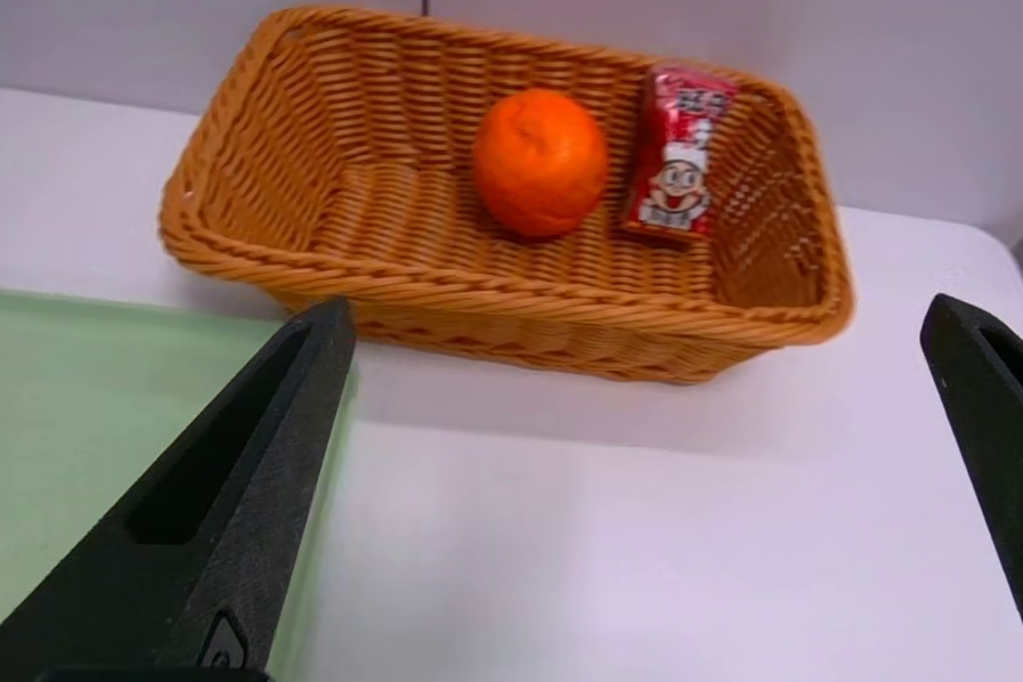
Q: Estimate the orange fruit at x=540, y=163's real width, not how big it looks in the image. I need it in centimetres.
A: The real width of the orange fruit at x=540, y=163 is roughly 7.0 cm.
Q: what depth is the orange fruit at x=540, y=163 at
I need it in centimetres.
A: Relative to the camera, the orange fruit at x=540, y=163 sits at a depth of 36.3 cm.
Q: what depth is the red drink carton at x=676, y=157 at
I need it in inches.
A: From the viewpoint of this photo, the red drink carton at x=676, y=157 is 15.0 in away.
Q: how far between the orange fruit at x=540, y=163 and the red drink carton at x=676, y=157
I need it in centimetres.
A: As the crow flies, the orange fruit at x=540, y=163 to the red drink carton at x=676, y=157 is 7.2 cm.
